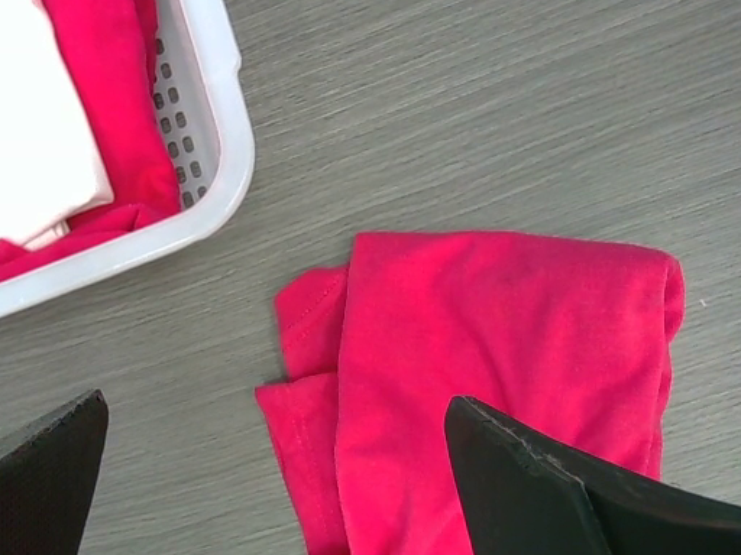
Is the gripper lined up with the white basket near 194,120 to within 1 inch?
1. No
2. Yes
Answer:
1.
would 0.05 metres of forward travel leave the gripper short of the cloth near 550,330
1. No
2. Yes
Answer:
2.
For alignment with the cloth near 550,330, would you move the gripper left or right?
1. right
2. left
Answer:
1.
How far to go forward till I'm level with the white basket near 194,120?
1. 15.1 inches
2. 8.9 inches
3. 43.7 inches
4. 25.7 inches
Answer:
2.
